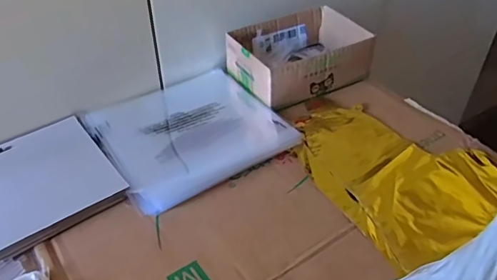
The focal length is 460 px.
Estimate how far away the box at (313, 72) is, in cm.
68.3
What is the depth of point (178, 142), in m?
0.59
